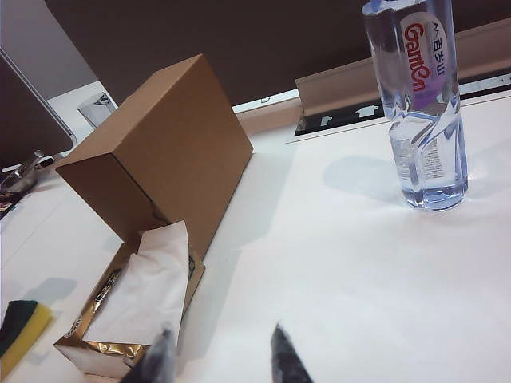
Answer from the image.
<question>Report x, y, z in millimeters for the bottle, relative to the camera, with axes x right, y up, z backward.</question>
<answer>(107, 113, -260)</answer>
